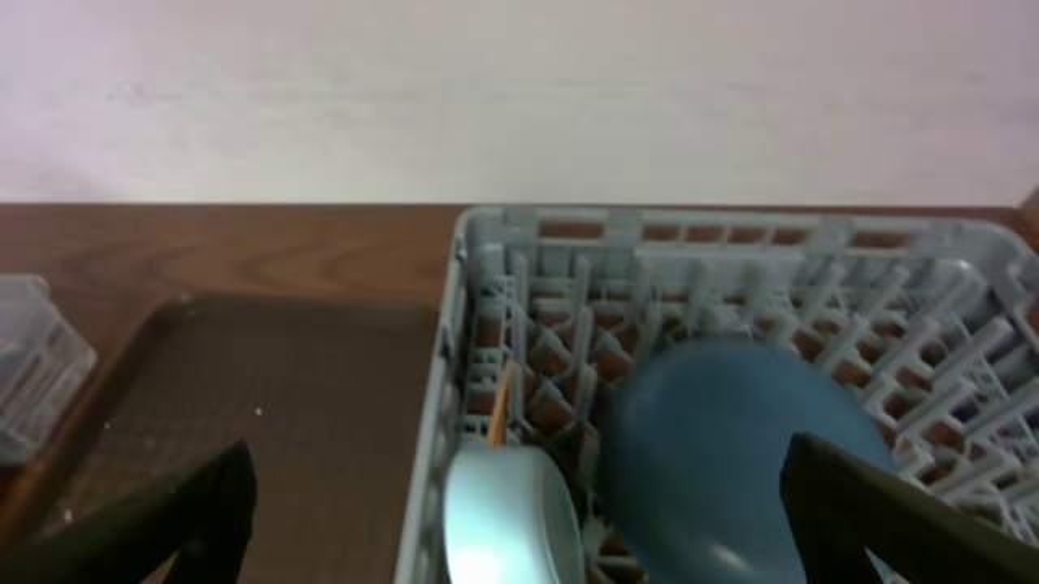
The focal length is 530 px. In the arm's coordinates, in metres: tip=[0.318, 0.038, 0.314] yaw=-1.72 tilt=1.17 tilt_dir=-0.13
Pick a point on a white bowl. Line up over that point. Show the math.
White bowl: at (512, 519)
Where the gripper would land: below the picture
Error right in the picture ≈ -0.008 m
Error up in the picture ≈ 0.058 m
Picture right, in the arm's axes = (cos(yaw), sin(yaw)) = (cos(-1.72), sin(-1.72)) = (-0.149, -0.989)
Picture up, in the arm's axes = (-sin(yaw), cos(yaw)) = (0.989, -0.149)
Move = error right × picture right + error up × picture up = -0.008 × (-0.149, -0.989) + 0.058 × (0.989, -0.149) = (0.059, -0.001) m
Goal = tip + move = (0.318, 0.038) + (0.059, -0.001) = (0.377, 0.037) m
Distance to move = √(0.059² + (-0.001)²) = 0.059 m
Lined up before moving (within 0.02 m)? 0.059 ≥ 0.02, so no
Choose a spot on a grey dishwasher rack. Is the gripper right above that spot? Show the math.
Grey dishwasher rack: at (698, 309)
Where the gripper would land: below the picture
Error right in the picture ≈ 0.162 m
Error up in the picture ≈ 0.285 m
Picture right, in the arm's axes = (cos(yaw), sin(yaw)) = (cos(-1.72), sin(-1.72)) = (-0.149, -0.989)
Picture up, in the arm's axes = (-sin(yaw), cos(yaw)) = (0.989, -0.149)
Move = error right × picture right + error up × picture up = 0.162 × (-0.149, -0.989) + 0.285 × (0.989, -0.149) = (0.258, -0.203) m
Goal = tip + move = (0.318, 0.038) + (0.258, -0.203) = (0.576, -0.165) m
Distance to move = √(0.258² + (-0.203)²) = 0.328 m
Lined up (within 0.02 m)? 0.328 ≥ 0.02, so no
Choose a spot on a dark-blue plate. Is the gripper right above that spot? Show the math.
Dark-blue plate: at (732, 438)
Where the gripper would land: below the picture
Error right in the picture ≈ 0.131 m
Error up in the picture ≈ 0.118 m
Picture right, in the arm's axes = (cos(yaw), sin(yaw)) = (cos(-1.72), sin(-1.72)) = (-0.149, -0.989)
Picture up, in the arm's axes = (-sin(yaw), cos(yaw)) = (0.989, -0.149)
Move = error right × picture right + error up × picture up = 0.131 × (-0.149, -0.989) + 0.118 × (0.989, -0.149) = (0.097, -0.147) m
Goal = tip + move = (0.318, 0.038) + (0.097, -0.147) = (0.415, -0.109) m
Distance to move = √(0.097² + (-0.147)²) = 0.176 m
Lined up (within 0.02 m)? 0.176 ≥ 0.02, so no
